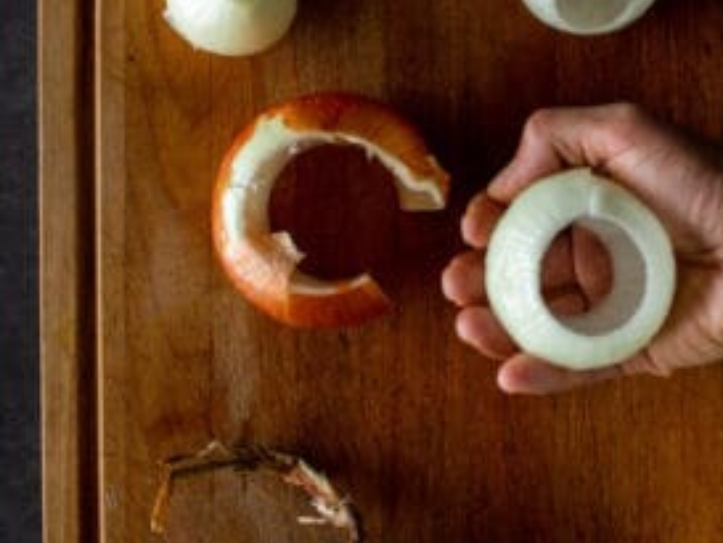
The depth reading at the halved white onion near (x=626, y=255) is 80.3 centimeters.
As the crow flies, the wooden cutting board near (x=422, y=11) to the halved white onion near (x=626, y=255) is 12.4 centimeters.
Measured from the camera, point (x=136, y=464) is 82.4 centimeters away.
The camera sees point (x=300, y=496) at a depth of 82.5 centimeters.
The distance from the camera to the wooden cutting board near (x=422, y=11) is 82.5 centimeters.
